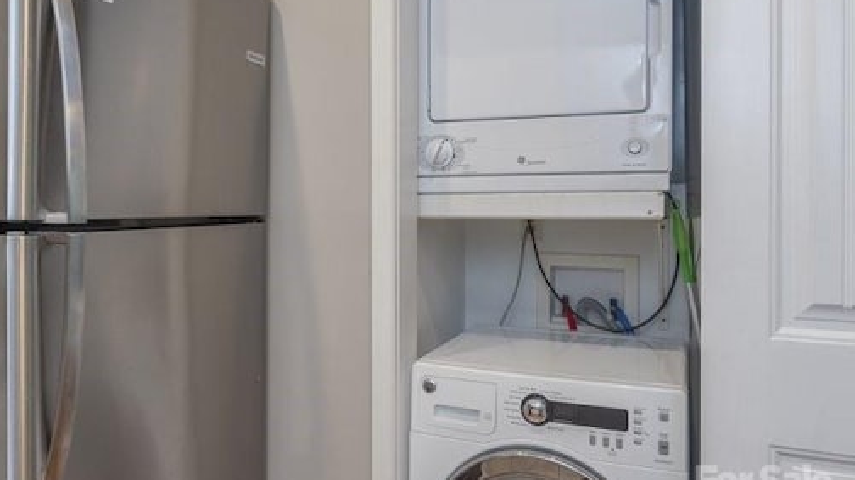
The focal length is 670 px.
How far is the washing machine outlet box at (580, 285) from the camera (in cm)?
198.7
